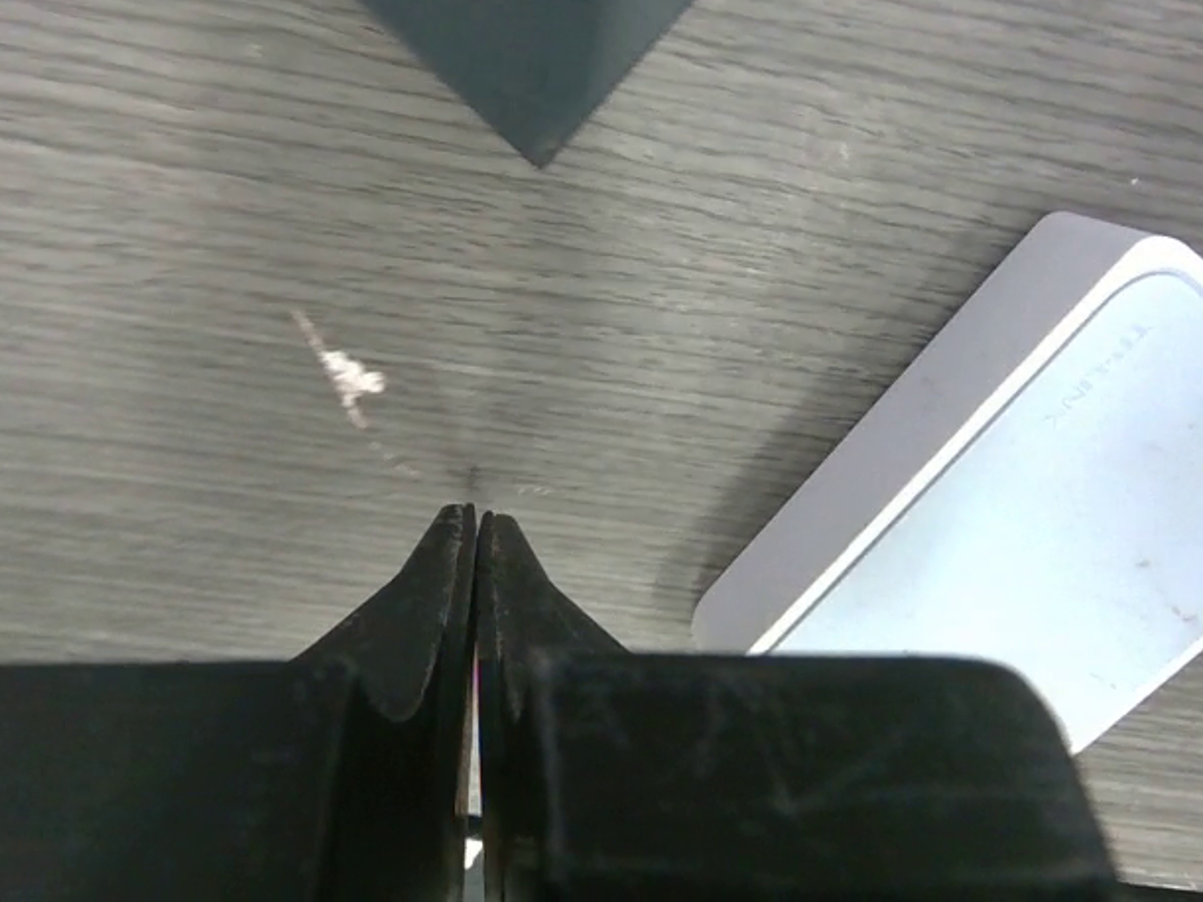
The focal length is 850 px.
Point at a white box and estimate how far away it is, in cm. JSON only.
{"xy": [1058, 513], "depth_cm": 13.7}
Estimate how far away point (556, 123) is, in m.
0.108
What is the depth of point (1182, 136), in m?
0.136
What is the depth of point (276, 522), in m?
0.158
